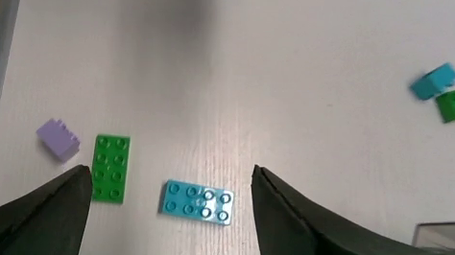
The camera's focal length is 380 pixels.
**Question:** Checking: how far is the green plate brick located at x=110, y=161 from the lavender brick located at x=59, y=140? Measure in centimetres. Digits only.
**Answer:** 5.2

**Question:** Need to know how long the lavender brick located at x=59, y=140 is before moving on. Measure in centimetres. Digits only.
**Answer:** 3.8

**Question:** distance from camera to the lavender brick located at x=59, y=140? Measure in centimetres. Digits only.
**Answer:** 33.5

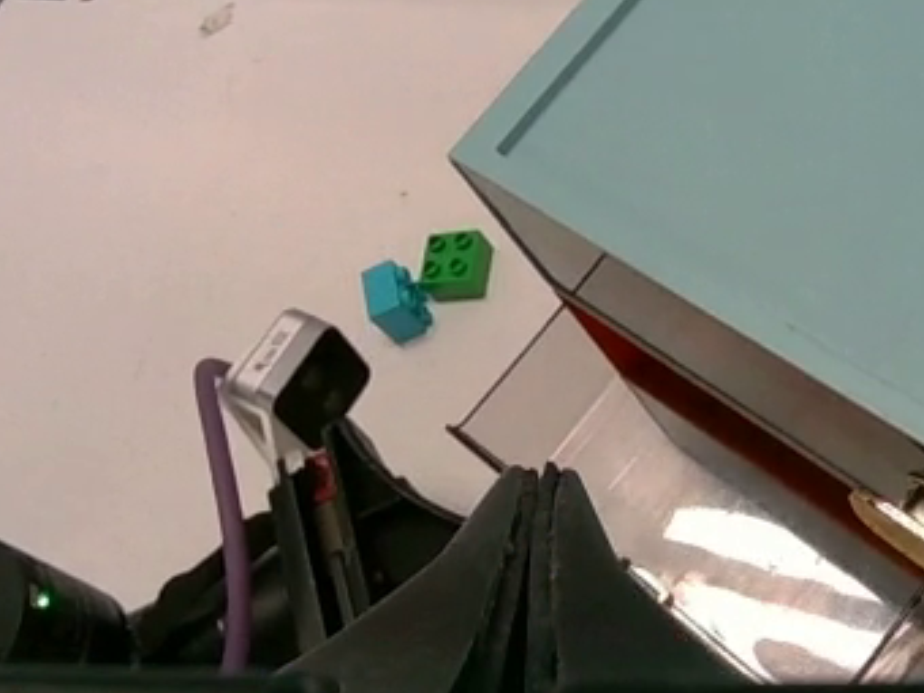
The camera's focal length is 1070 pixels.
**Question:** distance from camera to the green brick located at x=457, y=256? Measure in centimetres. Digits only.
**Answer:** 57.6

